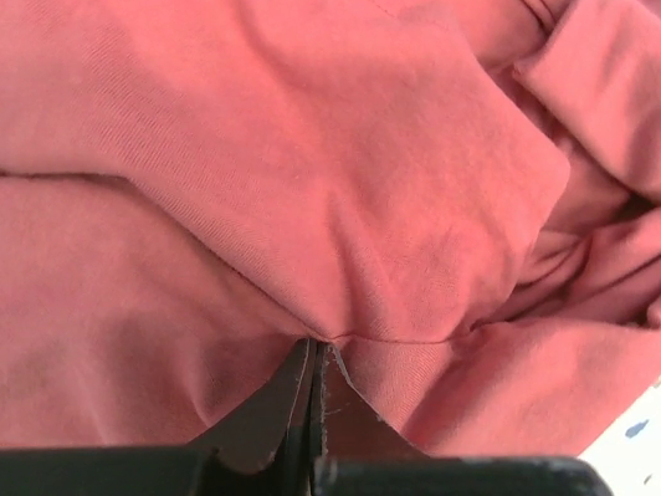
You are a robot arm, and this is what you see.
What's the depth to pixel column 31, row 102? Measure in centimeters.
about 11.9 centimeters
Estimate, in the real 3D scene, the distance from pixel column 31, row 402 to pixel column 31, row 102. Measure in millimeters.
about 80 millimeters
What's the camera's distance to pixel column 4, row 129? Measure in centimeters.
about 12.0 centimeters
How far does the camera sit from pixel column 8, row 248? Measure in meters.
about 0.127 meters
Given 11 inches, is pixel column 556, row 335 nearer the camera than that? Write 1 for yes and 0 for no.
1
